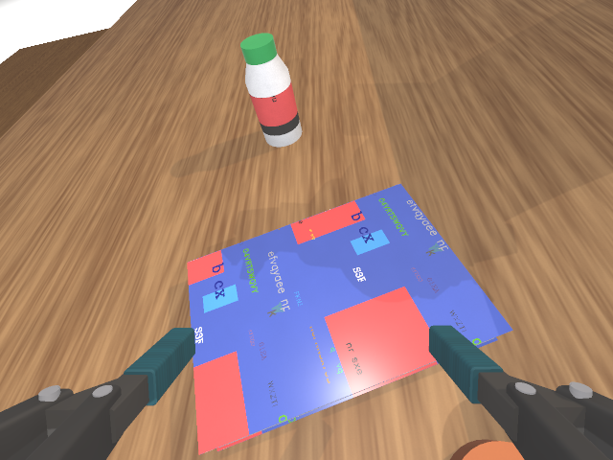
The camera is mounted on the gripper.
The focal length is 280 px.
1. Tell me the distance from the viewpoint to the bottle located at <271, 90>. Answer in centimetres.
26.0cm
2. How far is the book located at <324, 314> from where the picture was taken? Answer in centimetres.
17.4cm
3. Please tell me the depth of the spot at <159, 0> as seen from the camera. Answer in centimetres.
77.2cm
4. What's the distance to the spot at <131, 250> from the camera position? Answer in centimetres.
26.4cm
